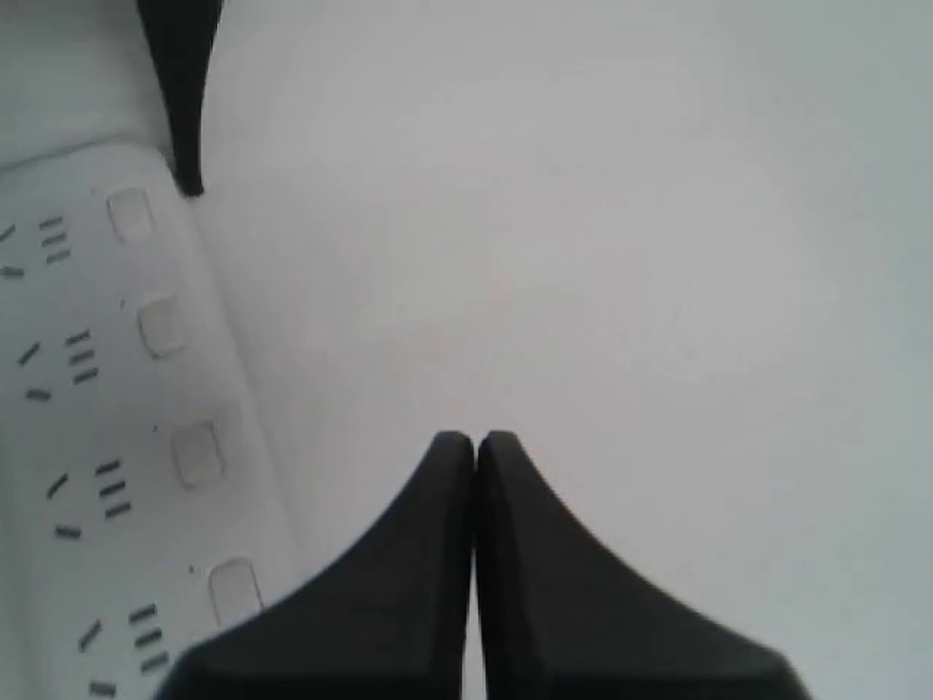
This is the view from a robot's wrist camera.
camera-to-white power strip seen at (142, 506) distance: 21.3 centimetres
